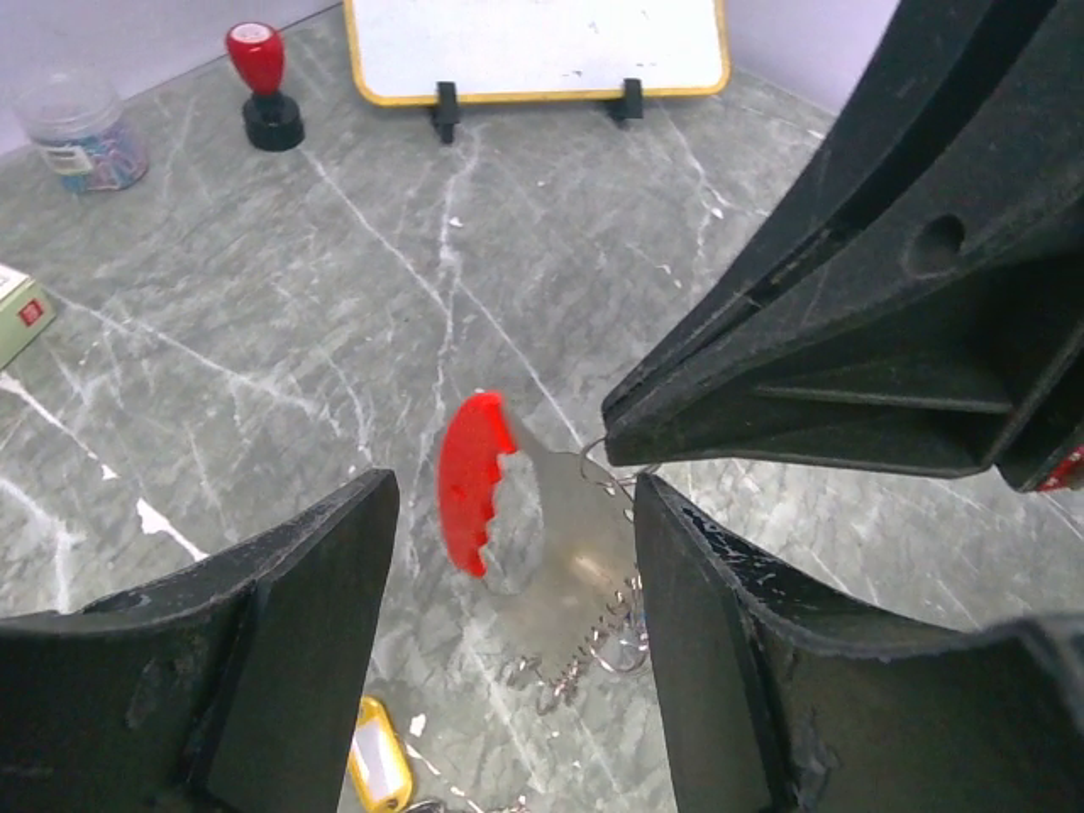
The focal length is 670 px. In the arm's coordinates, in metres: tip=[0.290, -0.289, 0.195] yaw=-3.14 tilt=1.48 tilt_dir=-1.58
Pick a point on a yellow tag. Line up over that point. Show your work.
Yellow tag: at (378, 766)
Where the gripper would land: (505, 682)
Gap right in the picture ≈ -0.051 m
Gap up in the picture ≈ -0.036 m
Picture right, in the arm's axes = (cos(yaw), sin(yaw)) = (cos(-3.14), sin(-3.14)) = (-1.000, -0.002)
Picture up, in the arm's axes = (-sin(yaw), cos(yaw)) = (0.002, -1.000)
Move = gap right · picture right + gap up · picture up = -0.051 · (-1.000, -0.002) + (-0.036) · (0.002, -1.000) = (0.051, 0.036) m
New position = tip + move = (0.290, -0.289) + (0.051, 0.036) = (0.341, -0.253) m
Distance to move = √(0.051² + 0.036²) = 0.062 m
Already lined up (within 0.02 m)? 0.062 ≥ 0.02, so no
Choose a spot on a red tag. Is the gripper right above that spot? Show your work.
Red tag: at (31, 312)
Where the gripper would land: (505, 682)
Gap right in the picture ≈ -0.268 m
Gap up in the picture ≈ 0.175 m
Picture right, in the arm's axes = (cos(yaw), sin(yaw)) = (cos(-3.14), sin(-3.14)) = (-1.000, -0.002)
Picture up, in the arm's axes = (-sin(yaw), cos(yaw)) = (0.002, -1.000)
Move = gap right · picture right + gap up · picture up = -0.268 · (-1.000, -0.002) + 0.175 · (0.002, -1.000) = (0.268, -0.174) m
New position = tip + move = (0.290, -0.289) + (0.268, -0.174) = (0.558, -0.463) m
Distance to move = √(0.268² + (-0.174)²) = 0.320 m
Lined up (within 0.02 m)? 0.320 ≥ 0.02, so no
